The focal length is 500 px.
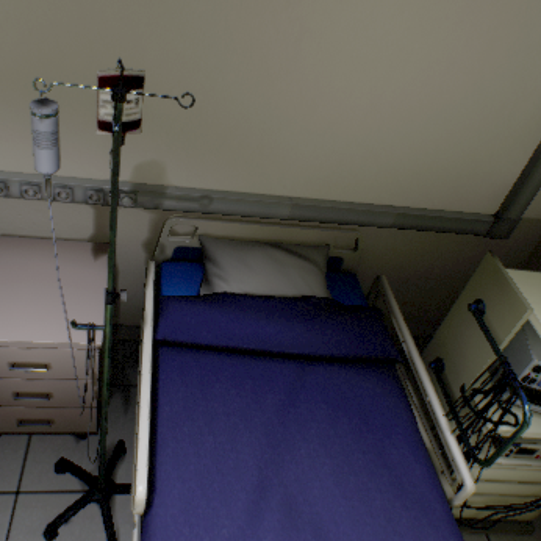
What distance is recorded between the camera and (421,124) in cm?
207

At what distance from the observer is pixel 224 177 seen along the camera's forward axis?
2.09 meters

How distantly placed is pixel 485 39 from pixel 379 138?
0.52m

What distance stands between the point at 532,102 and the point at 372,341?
1.17 metres

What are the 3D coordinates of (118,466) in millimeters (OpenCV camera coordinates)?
(-670, 835, 2217)

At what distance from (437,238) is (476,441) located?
39.4 inches

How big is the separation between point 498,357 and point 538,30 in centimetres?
121

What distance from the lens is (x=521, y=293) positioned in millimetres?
1716

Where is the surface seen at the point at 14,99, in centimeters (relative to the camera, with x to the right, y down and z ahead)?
(-94, -63, 170)

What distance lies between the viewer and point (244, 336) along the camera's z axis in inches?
78.5

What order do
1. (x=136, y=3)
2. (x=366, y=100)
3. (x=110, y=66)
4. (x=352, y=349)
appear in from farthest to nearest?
(x=352, y=349) → (x=366, y=100) → (x=110, y=66) → (x=136, y=3)

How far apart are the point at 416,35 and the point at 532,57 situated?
1.61ft

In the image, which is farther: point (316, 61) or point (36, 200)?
point (36, 200)

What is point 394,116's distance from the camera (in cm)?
203

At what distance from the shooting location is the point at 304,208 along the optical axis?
2224 mm

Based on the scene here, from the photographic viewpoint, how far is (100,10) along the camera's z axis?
1.54 m

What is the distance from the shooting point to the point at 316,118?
1969mm

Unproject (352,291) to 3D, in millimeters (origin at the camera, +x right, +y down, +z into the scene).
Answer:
(373, 84, 2422)

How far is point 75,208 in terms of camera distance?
208 cm

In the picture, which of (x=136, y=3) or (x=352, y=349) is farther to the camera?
(x=352, y=349)

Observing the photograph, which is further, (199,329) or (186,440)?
(199,329)

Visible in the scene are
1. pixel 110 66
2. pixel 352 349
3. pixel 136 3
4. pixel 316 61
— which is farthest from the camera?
pixel 352 349

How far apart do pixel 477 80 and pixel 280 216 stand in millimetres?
954
